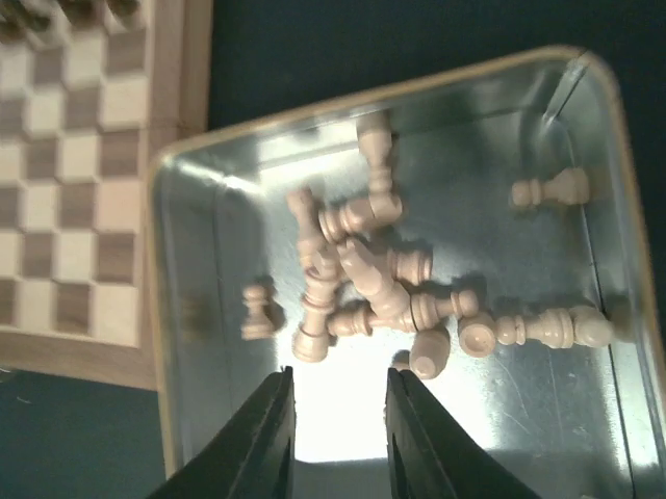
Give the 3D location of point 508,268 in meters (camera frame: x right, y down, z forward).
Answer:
(0.080, 0.008, 0.180)

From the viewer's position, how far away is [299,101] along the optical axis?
0.220 meters

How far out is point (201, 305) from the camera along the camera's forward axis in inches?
8.14

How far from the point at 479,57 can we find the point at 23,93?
0.271 m

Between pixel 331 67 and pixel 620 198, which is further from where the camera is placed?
pixel 331 67

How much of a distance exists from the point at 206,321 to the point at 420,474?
16.5 cm

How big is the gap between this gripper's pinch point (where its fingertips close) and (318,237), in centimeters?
10.7

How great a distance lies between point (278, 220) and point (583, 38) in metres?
0.164

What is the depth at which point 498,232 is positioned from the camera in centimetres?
18.2

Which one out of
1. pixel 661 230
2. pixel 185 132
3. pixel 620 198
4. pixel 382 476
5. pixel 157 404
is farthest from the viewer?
pixel 157 404

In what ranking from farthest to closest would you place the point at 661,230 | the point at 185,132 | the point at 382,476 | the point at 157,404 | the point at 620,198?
the point at 157,404, the point at 185,132, the point at 382,476, the point at 661,230, the point at 620,198

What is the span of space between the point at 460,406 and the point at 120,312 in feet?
0.600

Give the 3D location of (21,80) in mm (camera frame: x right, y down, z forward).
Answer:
(-195, -108, 255)

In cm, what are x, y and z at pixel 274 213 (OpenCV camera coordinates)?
(-2.9, -2.0, 21.8)

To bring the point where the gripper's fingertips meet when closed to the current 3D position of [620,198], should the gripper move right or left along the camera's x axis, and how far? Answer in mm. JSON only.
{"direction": "right", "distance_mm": 91}

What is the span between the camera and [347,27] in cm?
21.3

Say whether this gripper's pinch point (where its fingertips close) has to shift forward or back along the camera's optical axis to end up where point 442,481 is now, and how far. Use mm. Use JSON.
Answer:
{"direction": "back", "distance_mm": 43}

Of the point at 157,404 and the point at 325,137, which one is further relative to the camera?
the point at 157,404

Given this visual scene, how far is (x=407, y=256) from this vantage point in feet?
0.603

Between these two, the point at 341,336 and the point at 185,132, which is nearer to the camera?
the point at 341,336

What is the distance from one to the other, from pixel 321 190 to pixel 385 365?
0.093 m

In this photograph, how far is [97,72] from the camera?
235mm

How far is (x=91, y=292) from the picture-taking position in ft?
0.755

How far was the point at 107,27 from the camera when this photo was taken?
234 mm

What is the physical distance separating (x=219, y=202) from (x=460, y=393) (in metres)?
0.159

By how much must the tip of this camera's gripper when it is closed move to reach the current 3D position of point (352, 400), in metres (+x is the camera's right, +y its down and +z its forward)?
(0.009, 0.041, 0.106)

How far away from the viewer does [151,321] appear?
0.708ft
